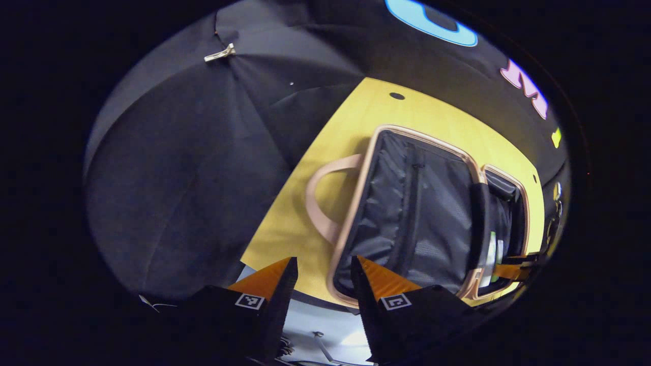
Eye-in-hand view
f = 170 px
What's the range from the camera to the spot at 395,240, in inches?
approximately 7.5 inches
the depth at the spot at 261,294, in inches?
approximately 2.8 inches
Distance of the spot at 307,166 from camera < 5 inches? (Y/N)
N
